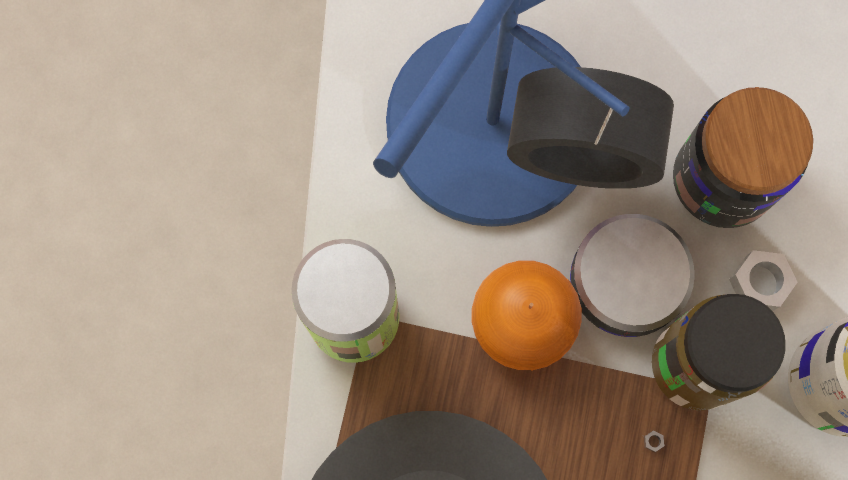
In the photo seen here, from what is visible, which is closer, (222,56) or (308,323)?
(308,323)

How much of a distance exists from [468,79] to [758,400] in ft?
1.030

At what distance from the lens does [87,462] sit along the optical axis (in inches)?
60.99

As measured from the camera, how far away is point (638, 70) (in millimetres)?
970

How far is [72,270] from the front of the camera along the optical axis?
1.599 metres

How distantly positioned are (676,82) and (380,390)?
32.1cm

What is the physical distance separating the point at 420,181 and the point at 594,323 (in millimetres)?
163

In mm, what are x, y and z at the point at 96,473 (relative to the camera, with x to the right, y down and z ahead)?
(-395, 282, 1546)

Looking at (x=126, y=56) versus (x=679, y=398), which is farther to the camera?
(x=126, y=56)

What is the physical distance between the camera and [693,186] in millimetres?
897

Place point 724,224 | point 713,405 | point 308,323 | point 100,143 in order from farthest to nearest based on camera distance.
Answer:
point 100,143
point 724,224
point 713,405
point 308,323

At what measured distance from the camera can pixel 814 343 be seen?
871 millimetres

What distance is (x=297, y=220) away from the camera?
1612mm

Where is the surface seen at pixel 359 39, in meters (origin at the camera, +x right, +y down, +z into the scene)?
(-0.049, -0.152, 0.975)

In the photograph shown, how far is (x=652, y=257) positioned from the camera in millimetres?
904

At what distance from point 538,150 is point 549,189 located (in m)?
0.071

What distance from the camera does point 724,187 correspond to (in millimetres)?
859
